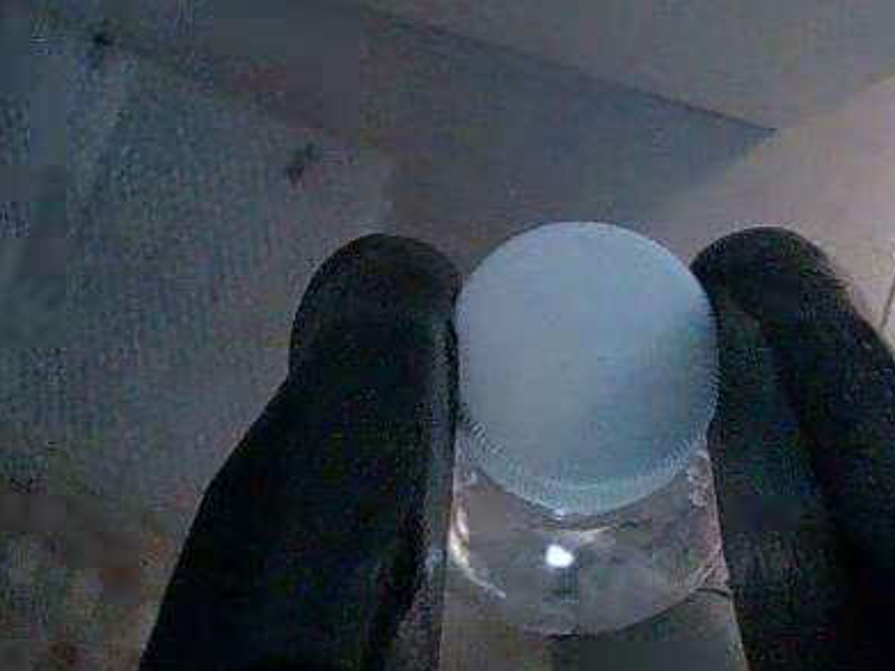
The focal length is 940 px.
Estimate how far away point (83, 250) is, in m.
0.659
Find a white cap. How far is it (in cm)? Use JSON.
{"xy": [589, 362], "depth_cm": 8.7}
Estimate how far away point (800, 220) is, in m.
0.625
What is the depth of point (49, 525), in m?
0.654
